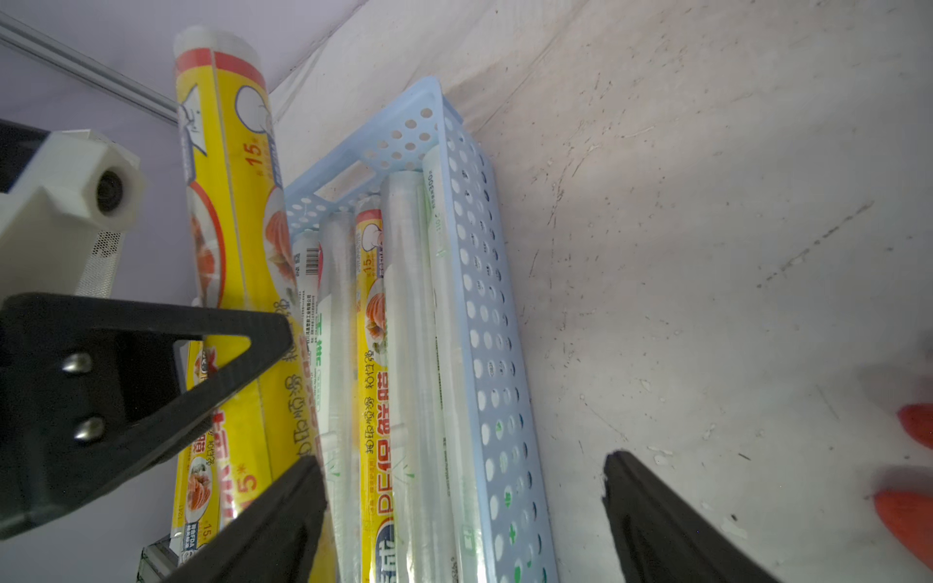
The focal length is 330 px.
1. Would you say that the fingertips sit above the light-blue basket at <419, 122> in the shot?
no
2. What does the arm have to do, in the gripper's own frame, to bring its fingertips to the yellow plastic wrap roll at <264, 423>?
left: 9.0 cm, then down: 3.1 cm, then forward: 4.3 cm
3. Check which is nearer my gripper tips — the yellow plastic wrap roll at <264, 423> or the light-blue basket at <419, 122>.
the yellow plastic wrap roll
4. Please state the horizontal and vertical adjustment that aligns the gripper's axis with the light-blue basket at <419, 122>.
left: 3.2 cm, then up: 8.0 cm
